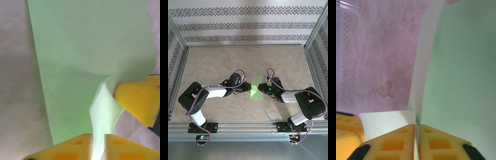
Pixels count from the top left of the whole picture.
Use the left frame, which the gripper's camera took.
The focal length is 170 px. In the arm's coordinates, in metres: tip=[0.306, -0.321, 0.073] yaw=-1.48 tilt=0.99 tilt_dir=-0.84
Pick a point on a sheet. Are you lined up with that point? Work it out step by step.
Sheet: at (87, 42)
Going straight down, the gripper lands at: (41, 128)
Offset right in the image ~ 0.043 m
Offset up in the image ~ 0.077 m
Image right, in the arm's axes = (cos(yaw), sin(yaw)) = (cos(-1.48), sin(-1.48)) = (0.091, -0.996)
Image up, in the arm's axes = (-sin(yaw), cos(yaw)) = (0.996, 0.091)
Move = offset right * image right + offset up * image up = 0.043 * (0.091, -0.996) + 0.077 * (0.996, 0.091) = (0.081, -0.036) m
Goal = tip + move = (0.306, -0.321) + (0.081, -0.036) = (0.387, -0.357) m
Distance to move = sqrt(0.081**2 + (-0.036)**2) = 0.089 m
Lined up (within 0.02 m)? 0.089 >= 0.02, so no
